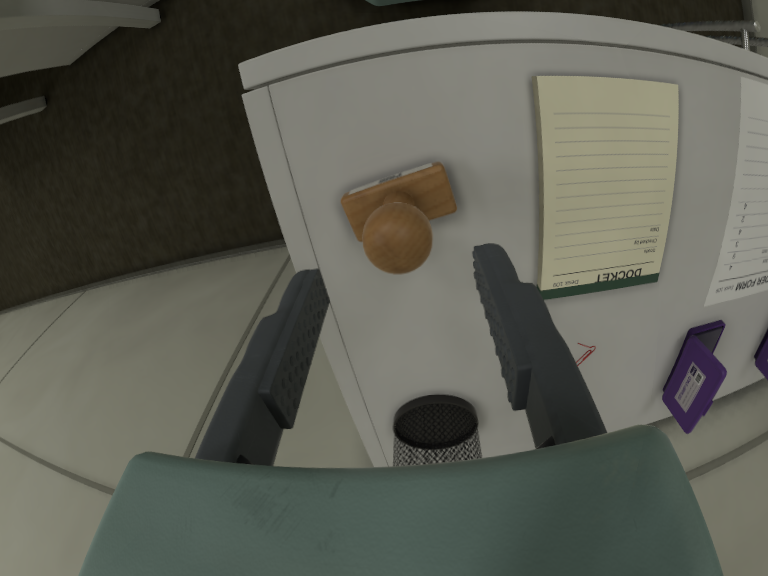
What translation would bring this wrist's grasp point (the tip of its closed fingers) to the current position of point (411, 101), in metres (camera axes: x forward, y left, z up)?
(0.041, -0.010, 0.094)

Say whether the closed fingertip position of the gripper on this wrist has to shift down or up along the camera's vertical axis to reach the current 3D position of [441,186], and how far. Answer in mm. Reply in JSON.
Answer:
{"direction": "up", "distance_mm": 47}

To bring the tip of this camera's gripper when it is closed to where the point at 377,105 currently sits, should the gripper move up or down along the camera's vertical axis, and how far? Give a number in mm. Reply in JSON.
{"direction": "up", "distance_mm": 93}

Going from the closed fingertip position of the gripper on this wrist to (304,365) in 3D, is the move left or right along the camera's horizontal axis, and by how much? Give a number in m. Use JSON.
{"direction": "left", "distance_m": 0.029}

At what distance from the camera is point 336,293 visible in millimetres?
247

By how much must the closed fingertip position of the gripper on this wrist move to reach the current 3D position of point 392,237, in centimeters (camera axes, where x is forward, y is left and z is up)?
(0.6, 0.2, 1.1)

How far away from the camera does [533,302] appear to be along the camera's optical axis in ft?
0.280

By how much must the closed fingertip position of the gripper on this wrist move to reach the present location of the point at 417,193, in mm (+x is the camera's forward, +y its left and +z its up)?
(53, -13, 43)

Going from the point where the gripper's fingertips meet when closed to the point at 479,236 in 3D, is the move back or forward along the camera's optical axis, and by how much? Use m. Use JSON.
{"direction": "forward", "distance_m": 0.083}

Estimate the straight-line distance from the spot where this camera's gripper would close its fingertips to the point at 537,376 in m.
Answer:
0.079

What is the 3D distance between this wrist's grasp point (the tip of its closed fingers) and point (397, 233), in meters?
0.014

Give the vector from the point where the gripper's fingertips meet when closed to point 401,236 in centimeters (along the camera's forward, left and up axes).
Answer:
(0.6, -0.2, 1.2)

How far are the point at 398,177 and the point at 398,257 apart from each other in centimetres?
6.5

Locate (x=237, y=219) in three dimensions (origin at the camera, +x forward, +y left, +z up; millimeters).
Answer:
(1077, 485, 227)

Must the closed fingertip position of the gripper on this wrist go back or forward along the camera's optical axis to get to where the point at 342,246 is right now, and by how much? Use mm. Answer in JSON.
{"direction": "forward", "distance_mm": 92}

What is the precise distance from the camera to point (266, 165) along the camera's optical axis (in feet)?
0.651

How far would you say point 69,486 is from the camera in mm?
379

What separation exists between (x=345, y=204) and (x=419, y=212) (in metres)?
0.060

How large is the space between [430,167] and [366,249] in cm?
6.7

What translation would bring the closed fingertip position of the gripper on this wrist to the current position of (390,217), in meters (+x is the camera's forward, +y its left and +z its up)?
(0.006, 0.003, 0.020)
